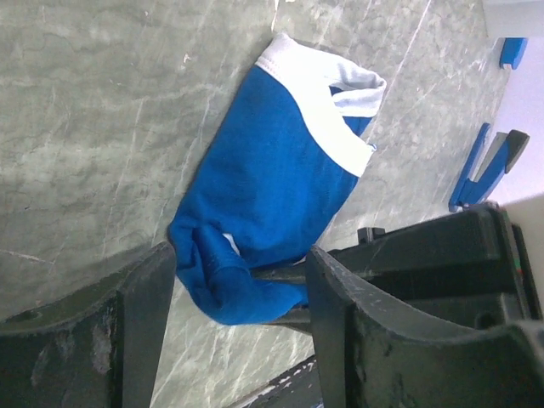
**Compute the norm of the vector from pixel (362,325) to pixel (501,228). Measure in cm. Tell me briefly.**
The distance separating pixel (362,325) and pixel (501,228) is roughly 12.2 cm.

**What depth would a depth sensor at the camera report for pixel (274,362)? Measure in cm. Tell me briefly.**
The z-distance from the camera to pixel (274,362) is 28.2 cm.

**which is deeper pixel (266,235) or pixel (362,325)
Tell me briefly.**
As for pixel (266,235) and pixel (362,325), the farther away is pixel (266,235).

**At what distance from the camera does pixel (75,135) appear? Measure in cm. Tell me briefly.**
The distance between the lens and pixel (75,135) is 12.5 cm.

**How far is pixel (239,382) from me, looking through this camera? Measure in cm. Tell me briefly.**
In this image, the depth of pixel (239,382) is roughly 25.1 cm.

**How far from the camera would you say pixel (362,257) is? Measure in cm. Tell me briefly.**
In camera coordinates, pixel (362,257) has a depth of 18.6 cm.

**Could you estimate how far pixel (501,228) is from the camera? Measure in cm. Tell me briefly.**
Relative to the camera, pixel (501,228) sits at a depth of 16.3 cm.

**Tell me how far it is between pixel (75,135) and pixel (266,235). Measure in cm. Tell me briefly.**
Going straight from pixel (75,135) to pixel (266,235) covers 10.6 cm.

